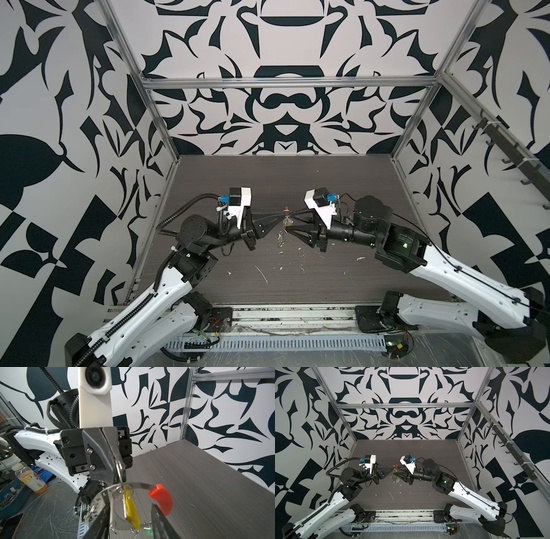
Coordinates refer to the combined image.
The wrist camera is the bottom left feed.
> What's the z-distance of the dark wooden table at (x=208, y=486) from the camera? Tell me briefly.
Maybe 47.9 cm.
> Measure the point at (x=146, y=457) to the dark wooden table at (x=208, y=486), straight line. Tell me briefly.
The distance is about 38.5 cm.
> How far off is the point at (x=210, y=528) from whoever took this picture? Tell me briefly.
The point at (x=210, y=528) sits about 35.7 cm away.
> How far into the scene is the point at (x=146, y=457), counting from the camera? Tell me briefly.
Close to 71.6 cm.
